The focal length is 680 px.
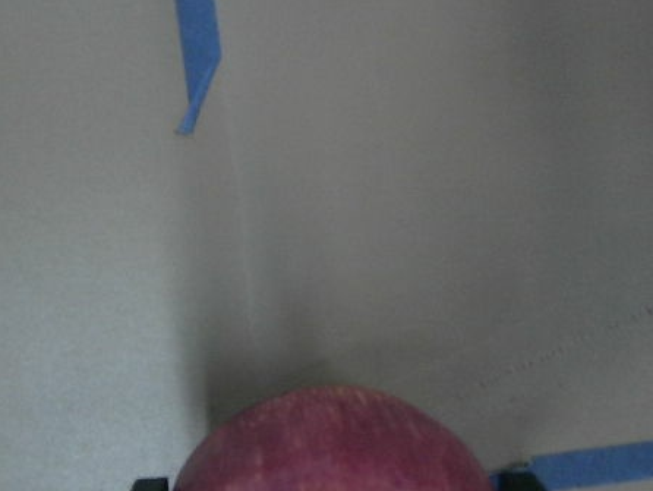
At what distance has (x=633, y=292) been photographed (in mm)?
181

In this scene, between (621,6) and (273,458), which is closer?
(273,458)

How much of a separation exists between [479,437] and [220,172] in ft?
0.317

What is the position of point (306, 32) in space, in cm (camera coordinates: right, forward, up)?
(-0.5, 17.6, 5.5)

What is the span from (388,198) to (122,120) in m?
0.072

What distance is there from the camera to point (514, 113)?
7.02 inches

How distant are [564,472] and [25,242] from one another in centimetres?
15.3

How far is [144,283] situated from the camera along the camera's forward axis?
176 millimetres

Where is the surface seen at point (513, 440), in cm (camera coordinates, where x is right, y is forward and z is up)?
(4.8, 18.0, -5.1)

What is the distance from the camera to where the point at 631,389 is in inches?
7.13

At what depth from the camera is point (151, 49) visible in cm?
17.4

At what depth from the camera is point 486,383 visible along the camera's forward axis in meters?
0.179

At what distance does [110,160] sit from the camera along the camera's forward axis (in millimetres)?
175

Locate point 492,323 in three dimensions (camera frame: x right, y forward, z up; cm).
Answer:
(4.3, 17.9, -2.0)

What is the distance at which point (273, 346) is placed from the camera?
0.177 metres

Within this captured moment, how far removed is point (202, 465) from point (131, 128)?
87mm

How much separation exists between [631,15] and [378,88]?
0.067 m

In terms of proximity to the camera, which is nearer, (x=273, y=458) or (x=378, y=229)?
(x=273, y=458)

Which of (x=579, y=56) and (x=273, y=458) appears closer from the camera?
(x=273, y=458)

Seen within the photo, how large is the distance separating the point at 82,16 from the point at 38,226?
0.056 metres

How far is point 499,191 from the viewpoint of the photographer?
0.586ft
